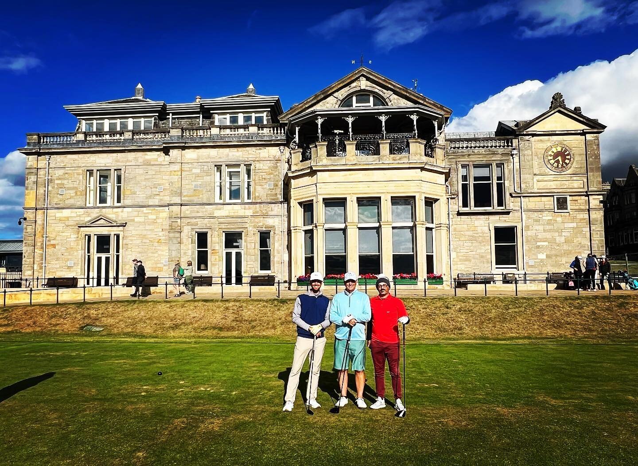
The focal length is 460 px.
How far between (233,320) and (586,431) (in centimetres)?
1301

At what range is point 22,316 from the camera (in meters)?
18.1

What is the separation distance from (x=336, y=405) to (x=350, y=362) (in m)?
0.74

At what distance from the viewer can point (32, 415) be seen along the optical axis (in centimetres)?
664

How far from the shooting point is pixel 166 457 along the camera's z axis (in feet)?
17.0

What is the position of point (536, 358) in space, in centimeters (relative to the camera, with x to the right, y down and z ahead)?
(521, 302, 1094)

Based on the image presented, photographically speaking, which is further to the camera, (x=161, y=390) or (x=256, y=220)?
(x=256, y=220)

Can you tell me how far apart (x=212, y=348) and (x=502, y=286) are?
1549cm

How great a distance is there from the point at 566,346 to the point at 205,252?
2078 centimetres

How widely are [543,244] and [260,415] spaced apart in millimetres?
25117

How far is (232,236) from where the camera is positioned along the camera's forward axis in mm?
28359

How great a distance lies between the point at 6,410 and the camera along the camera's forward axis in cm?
692

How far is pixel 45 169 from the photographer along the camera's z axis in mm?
29250

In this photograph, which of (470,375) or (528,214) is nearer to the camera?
(470,375)

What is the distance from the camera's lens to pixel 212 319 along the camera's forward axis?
17.3 m

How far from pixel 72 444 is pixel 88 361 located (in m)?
6.10

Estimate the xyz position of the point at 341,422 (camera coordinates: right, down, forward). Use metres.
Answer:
(0.31, 2.64, 6.35)

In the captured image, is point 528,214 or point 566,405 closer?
point 566,405

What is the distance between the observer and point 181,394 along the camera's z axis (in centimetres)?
774

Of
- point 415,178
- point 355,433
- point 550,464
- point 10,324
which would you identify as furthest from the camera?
point 415,178

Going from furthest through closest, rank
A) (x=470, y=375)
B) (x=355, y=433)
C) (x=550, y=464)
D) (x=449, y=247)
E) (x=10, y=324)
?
(x=449, y=247) > (x=10, y=324) > (x=470, y=375) > (x=355, y=433) > (x=550, y=464)

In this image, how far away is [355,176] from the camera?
75.3 feet

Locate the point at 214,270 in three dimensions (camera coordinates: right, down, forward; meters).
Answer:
(-6.37, 2.29, 27.69)
